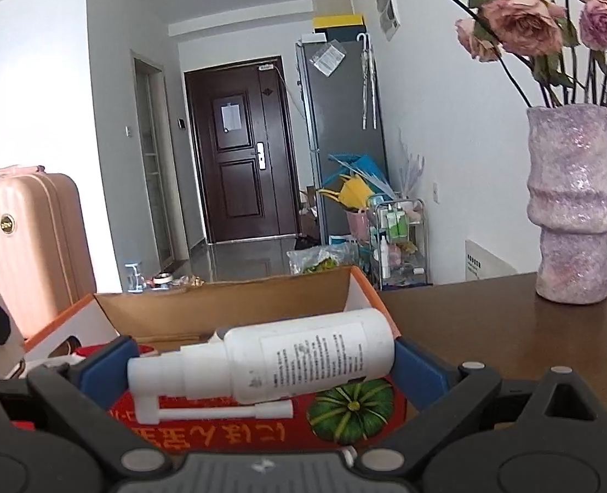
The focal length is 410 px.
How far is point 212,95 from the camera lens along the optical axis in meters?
4.49

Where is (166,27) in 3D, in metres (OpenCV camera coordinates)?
(-1.511, -2.514, 3.995)

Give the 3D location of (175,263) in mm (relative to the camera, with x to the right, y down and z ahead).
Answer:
(-1291, 176, 3977)

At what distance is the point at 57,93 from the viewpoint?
2402 millimetres

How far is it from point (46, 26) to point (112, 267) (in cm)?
194.3

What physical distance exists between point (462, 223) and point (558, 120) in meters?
1.15

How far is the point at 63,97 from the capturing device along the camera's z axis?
241.1 cm

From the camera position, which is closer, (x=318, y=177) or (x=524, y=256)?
(x=524, y=256)

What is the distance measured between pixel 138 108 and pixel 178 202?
40.92 inches

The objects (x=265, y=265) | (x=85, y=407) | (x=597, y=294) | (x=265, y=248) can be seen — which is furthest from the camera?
(x=265, y=248)

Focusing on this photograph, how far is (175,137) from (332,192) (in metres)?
2.14

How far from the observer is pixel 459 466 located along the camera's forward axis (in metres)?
0.05

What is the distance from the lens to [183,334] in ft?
1.56

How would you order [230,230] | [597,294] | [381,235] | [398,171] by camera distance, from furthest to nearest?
[230,230] → [398,171] → [381,235] → [597,294]

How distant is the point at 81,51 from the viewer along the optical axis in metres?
2.34

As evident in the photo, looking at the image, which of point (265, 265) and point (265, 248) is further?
point (265, 248)

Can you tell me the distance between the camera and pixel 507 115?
0.99 m

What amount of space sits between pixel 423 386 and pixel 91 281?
58.9 cm

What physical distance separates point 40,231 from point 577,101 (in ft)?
2.29

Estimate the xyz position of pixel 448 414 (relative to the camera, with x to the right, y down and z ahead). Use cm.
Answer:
(2.9, 3.2, 7.1)

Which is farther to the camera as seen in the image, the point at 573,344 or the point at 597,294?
the point at 597,294

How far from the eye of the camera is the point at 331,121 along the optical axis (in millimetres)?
2911

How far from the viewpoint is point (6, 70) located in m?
2.34
